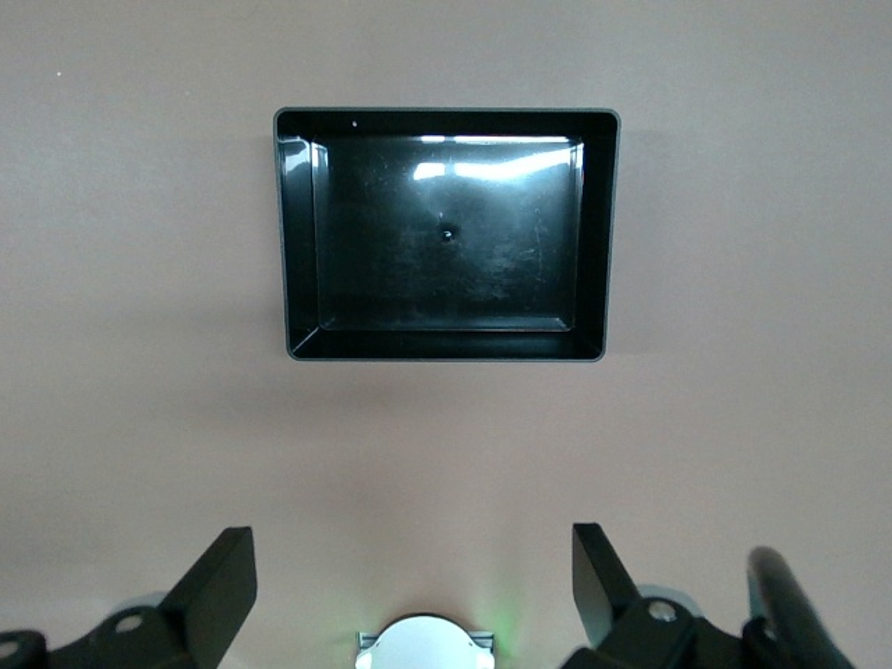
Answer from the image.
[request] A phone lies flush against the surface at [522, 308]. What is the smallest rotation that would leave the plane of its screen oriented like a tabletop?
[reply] 0 degrees.
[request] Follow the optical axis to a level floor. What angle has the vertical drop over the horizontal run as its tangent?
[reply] 78 degrees.
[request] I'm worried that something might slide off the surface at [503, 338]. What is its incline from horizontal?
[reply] 85 degrees.
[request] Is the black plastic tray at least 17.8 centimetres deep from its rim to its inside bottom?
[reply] No.
